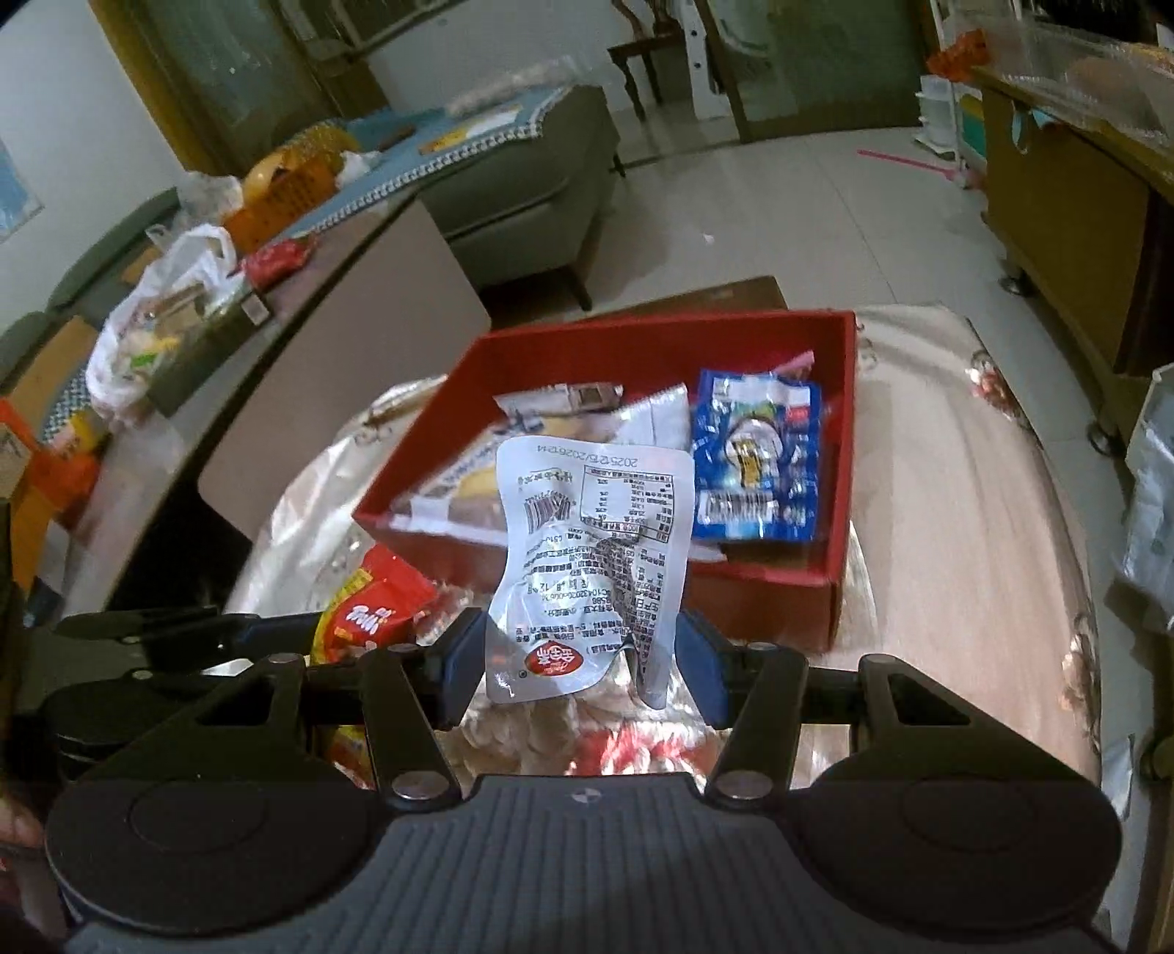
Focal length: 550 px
Camera distance of the silver pouch at (x=595, y=558)? Answer in inches. about 5.6 inches
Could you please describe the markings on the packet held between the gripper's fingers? It is covered in small dark printed text, with a barcode, a table and a red oval logo.
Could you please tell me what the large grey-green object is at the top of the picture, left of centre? It appears to be a sofa with a blue cover on its seat.
Planning a pinch grasp on the silver pouch at (x=595, y=558): how wide is it? Answer in inches. about 1.9 inches
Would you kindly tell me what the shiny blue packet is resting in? The shiny blue packet is in the red box.
